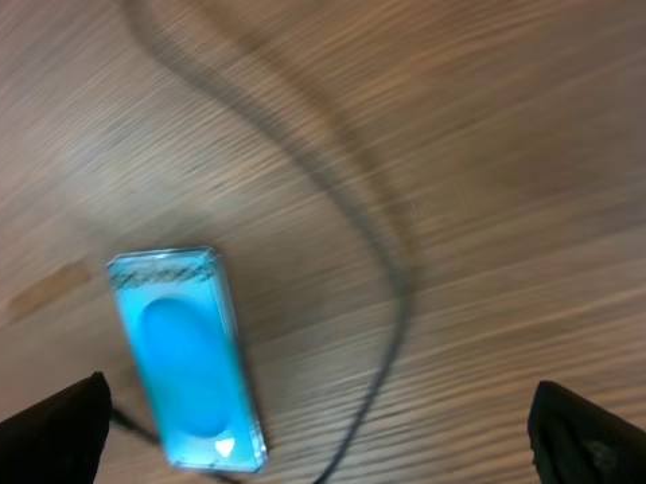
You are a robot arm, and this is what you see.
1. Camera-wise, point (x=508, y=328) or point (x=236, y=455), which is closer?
point (x=508, y=328)
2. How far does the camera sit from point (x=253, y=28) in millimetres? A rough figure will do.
197 mm
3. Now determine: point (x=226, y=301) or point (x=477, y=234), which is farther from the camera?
point (x=226, y=301)
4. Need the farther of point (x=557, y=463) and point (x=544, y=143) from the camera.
point (x=544, y=143)
